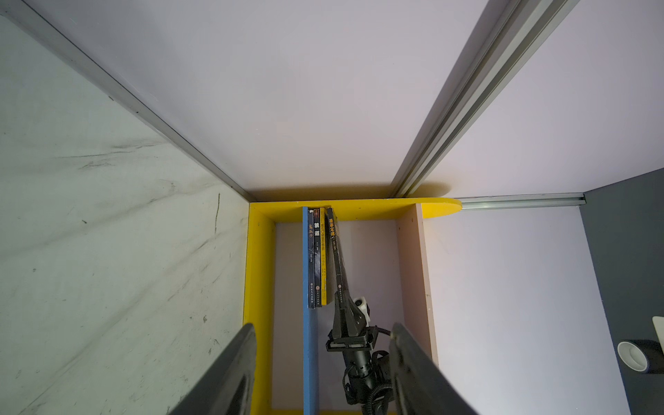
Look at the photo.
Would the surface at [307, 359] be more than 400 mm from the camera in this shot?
Yes.
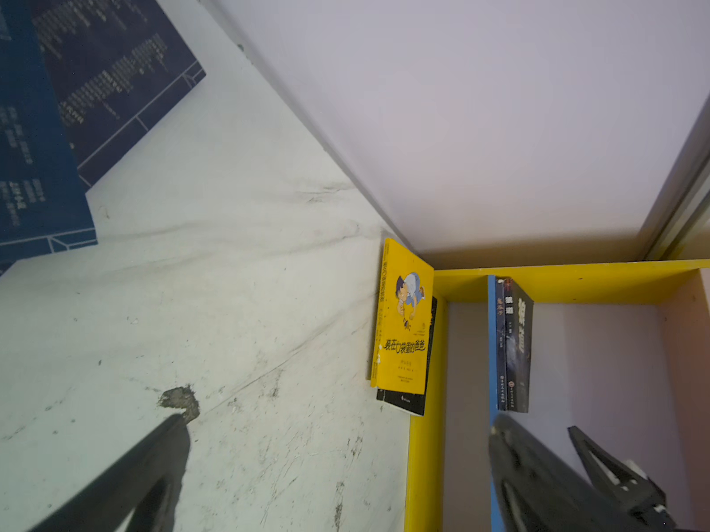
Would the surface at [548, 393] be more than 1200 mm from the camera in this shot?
No.
